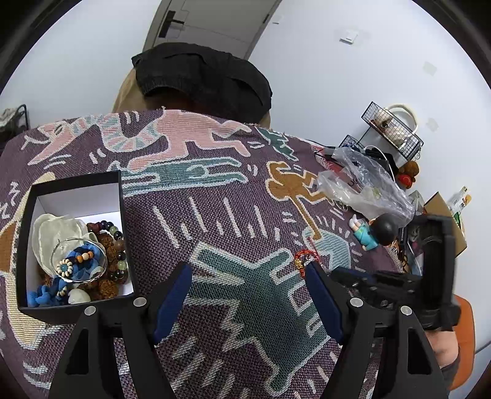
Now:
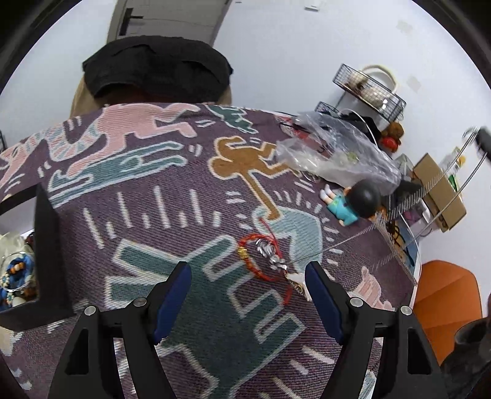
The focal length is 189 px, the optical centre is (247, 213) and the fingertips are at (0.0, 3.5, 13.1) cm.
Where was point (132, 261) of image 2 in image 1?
[210, 263]
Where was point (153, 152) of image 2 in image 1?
[216, 165]
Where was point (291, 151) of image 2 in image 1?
[330, 182]
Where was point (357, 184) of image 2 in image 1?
[380, 217]
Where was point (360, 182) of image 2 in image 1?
[382, 215]
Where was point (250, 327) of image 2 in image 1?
[304, 324]
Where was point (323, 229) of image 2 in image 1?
[351, 251]
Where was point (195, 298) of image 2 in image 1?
[264, 298]
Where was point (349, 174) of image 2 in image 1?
[374, 207]
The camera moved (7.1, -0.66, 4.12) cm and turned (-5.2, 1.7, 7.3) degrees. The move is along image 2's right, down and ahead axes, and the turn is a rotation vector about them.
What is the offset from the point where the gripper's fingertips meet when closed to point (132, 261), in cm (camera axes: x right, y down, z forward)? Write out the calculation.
In image 1: (210, 263)
Lens distortion: too large to triangulate
Depth by eye ~ 15.2 cm
Right of the camera ~ -10.9 cm
Down from the camera ~ 4.6 cm
From the fingertips = (right, down, depth) - fingertips = (-10.9, 4.6, 15.2) - (0.0, 3.5, 13.1) = (-10.9, 1.1, 2.1) cm
Would the fingertips close on that exact spot? no
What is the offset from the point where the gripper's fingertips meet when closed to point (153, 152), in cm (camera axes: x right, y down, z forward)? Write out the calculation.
In image 1: (216, 165)
Lens distortion: too large to triangulate
Depth by eye ~ 24.9 cm
Right of the camera ~ -14.0 cm
Down from the camera ~ -9.2 cm
From the fingertips = (right, down, depth) - fingertips = (-14.0, -9.2, 24.9) - (0.0, 3.5, 13.1) = (-14.0, -12.7, 11.8) cm
Would the fingertips close on that exact spot? no
